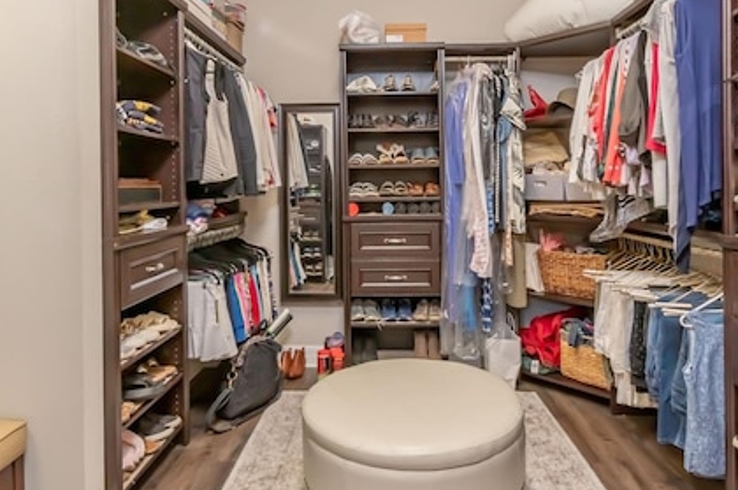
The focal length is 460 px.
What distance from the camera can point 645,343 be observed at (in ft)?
6.52

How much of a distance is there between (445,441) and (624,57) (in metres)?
1.76

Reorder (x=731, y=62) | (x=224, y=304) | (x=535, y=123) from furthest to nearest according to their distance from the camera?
1. (x=535, y=123)
2. (x=224, y=304)
3. (x=731, y=62)

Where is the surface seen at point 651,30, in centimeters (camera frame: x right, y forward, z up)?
(117, 183, 89)

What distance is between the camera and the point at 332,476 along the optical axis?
1470 mm

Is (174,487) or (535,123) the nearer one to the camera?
(174,487)

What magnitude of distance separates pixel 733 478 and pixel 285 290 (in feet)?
7.99

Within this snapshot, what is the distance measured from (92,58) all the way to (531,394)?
265 centimetres

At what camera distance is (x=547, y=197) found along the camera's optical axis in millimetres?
2679

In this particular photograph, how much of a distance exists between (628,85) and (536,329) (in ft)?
5.00

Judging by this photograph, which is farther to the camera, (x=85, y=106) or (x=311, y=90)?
(x=311, y=90)

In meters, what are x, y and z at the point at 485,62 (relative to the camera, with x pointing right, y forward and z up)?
(0.74, 2.81, 1.16)

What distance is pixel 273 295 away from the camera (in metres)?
3.16

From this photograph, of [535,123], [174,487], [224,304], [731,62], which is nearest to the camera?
[731,62]

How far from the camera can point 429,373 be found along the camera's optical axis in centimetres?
185

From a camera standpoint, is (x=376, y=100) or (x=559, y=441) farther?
(x=376, y=100)

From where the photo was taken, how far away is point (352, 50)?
8.82 feet

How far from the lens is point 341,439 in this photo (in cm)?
145

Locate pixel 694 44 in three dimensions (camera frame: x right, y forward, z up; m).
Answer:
(1.16, 1.57, 0.71)

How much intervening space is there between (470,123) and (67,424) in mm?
2246

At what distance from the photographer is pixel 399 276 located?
2835 millimetres

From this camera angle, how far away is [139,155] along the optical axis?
6.96 ft

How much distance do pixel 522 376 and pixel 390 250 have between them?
1.12 m
